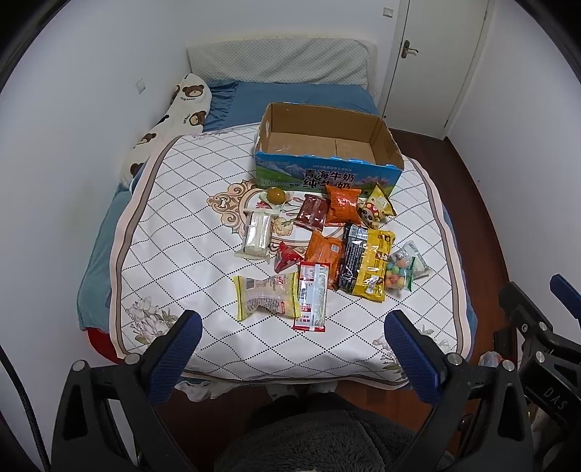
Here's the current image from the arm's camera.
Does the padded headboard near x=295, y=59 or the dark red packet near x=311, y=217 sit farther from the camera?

The padded headboard, by depth.

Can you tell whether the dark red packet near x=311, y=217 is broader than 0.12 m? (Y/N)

N

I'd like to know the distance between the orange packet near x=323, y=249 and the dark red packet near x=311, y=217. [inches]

2.9 in or so.

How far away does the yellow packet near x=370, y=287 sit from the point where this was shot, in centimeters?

37.9 cm.

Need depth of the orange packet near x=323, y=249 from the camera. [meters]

0.421 m from the camera.

